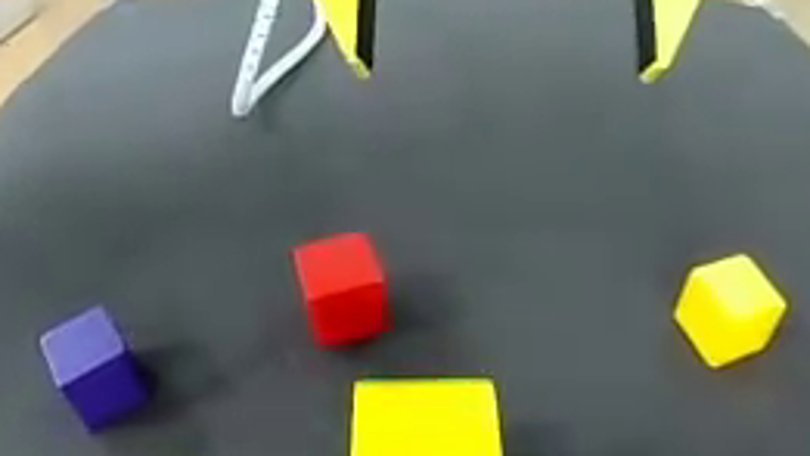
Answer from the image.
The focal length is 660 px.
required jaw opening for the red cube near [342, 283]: 1.2 inches.
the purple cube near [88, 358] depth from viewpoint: 8.2 inches.
